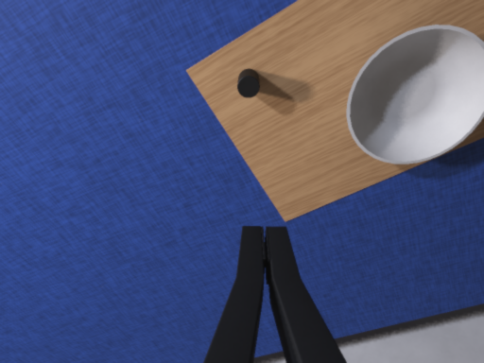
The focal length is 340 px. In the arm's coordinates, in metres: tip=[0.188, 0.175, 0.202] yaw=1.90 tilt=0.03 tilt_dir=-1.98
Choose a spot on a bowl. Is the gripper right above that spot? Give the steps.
Bowl: at (418, 95)
Where the gripper would land: (257, 87)
Gap right in the picture ≈ 0.154 m
Gap up in the picture ≈ -0.009 m
Picture right, in the arm's axes = (cos(yaw), sin(yaw)) = (cos(1.90), sin(1.90)) = (-0.323, 0.946)
Picture up, in the arm's axes = (-sin(yaw), cos(yaw)) = (-0.946, -0.323)
Move = gap right × picture right + gap up × picture up = 0.154 × (-0.323, 0.946) + (-0.009) × (-0.946, -0.323) = (-0.041, 0.149) m
Target = tip + move = (0.188, 0.175) + (-0.041, 0.149) = (0.147, 0.324) m
Length of the move = √((-0.041)² + 0.149²) = 0.155 m
Lined up (within 0.02 m)? 0.155 ≥ 0.02, so no
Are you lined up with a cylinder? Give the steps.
Cylinder: at (249, 83)
Where the gripper would land: (257, 87)
Gap right in the picture ≈ -0.007 m
Gap up in the picture ≈ 0.004 m
Picture right, in the arm's axes = (cos(yaw), sin(yaw)) = (cos(1.90), sin(1.90)) = (-0.323, 0.946)
Picture up, in the arm's axes = (-sin(yaw), cos(yaw)) = (-0.946, -0.323)
Move = gap right × picture right + gap up × picture up = -0.007 × (-0.323, 0.946) + 0.004 × (-0.946, -0.323) = (-0.002, -0.008) m
Target = tip + move = (0.188, 0.175) + (-0.002, -0.008) = (0.186, 0.167) m
Length of the move = √((-0.002)² + (-0.008)²) = 0.008 m
Lined up (within 0.02 m)? 0.008 < 0.02, so yes
